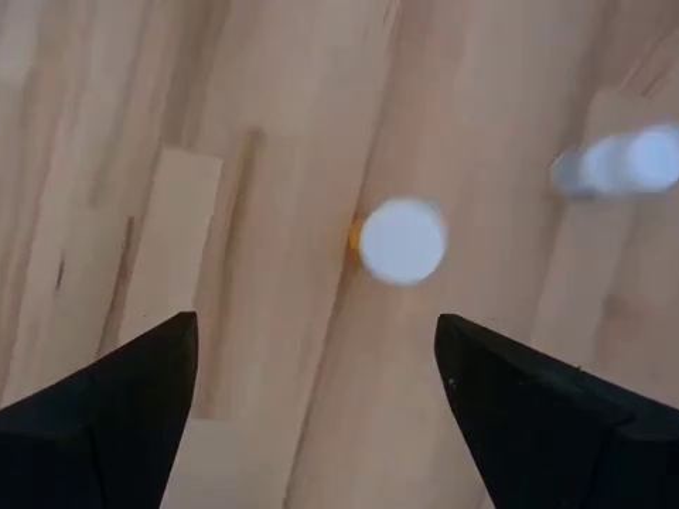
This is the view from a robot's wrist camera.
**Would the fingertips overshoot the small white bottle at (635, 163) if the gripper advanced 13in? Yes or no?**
Yes.

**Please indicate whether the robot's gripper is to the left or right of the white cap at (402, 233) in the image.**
Left.

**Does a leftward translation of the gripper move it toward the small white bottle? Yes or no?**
No.

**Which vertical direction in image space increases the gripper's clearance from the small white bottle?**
Down.

